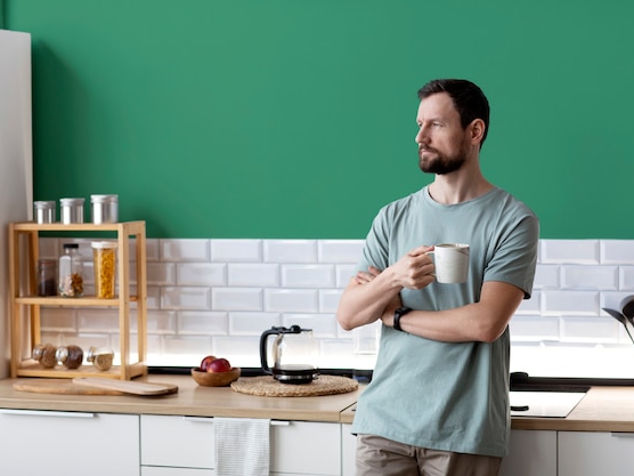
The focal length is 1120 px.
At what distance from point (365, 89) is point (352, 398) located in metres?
1.24

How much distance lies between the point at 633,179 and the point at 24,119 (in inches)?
96.7

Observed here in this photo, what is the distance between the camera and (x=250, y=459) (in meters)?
3.80

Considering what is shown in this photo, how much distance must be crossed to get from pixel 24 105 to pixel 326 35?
4.25 ft

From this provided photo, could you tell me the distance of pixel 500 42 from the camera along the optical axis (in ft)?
14.1

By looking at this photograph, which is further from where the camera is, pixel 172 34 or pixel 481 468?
pixel 172 34

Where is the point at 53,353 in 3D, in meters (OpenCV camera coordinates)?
(-1.06, 0.46, 4.51)

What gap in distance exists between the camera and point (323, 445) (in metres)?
3.75

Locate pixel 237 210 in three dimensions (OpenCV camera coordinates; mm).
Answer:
(-322, -111, 4570)

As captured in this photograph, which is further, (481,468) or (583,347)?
(583,347)

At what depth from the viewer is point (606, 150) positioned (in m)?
4.24

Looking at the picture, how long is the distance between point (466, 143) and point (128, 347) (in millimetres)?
1697

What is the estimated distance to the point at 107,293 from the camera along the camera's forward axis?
14.5 feet

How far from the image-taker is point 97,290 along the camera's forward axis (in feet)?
14.5

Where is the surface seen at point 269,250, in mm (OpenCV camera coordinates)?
(-191, 51, 4535)

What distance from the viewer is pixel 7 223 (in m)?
4.53

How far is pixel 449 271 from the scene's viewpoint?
3.21m

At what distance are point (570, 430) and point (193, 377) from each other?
1.48 m

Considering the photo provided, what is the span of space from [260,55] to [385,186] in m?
0.73

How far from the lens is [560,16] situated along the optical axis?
425cm

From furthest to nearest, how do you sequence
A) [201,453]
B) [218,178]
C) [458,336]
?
[218,178], [201,453], [458,336]

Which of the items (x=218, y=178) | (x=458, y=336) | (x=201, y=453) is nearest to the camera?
(x=458, y=336)

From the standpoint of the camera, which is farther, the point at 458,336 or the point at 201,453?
the point at 201,453
